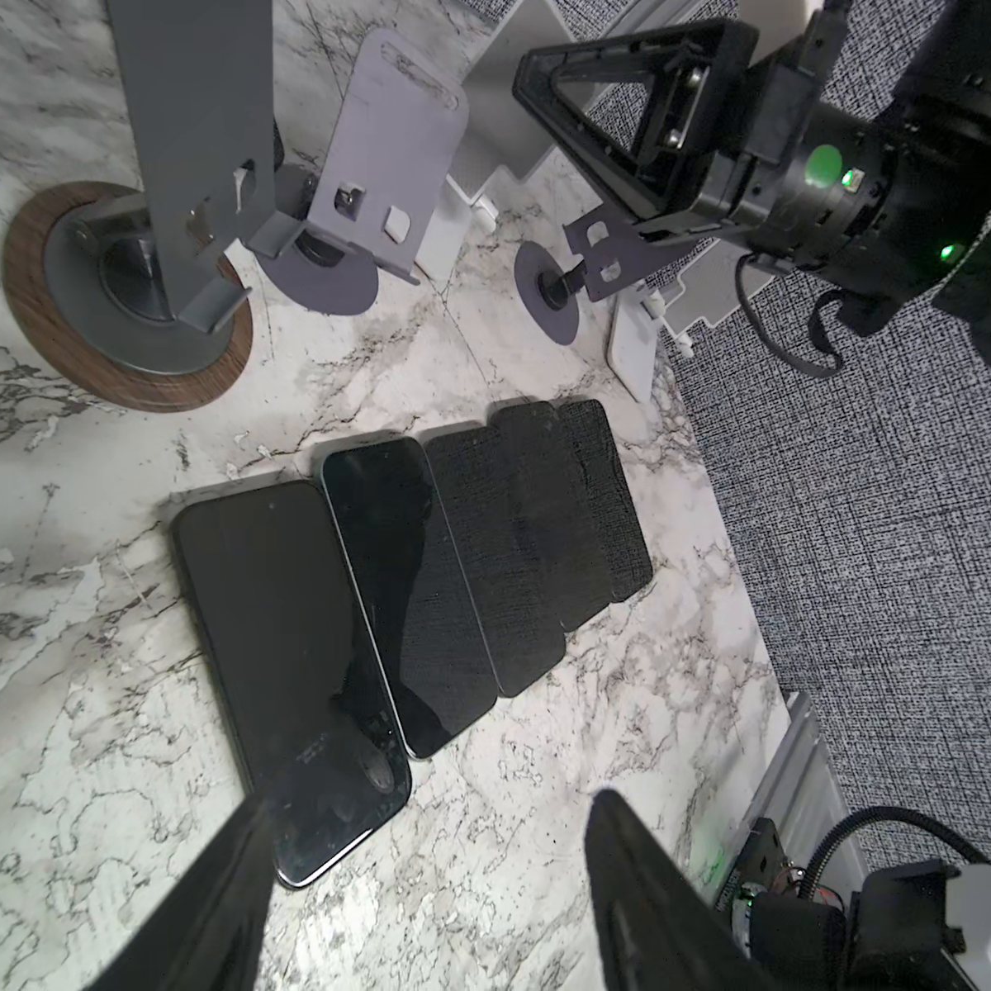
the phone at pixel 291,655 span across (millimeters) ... 72
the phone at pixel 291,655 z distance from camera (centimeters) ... 23.4
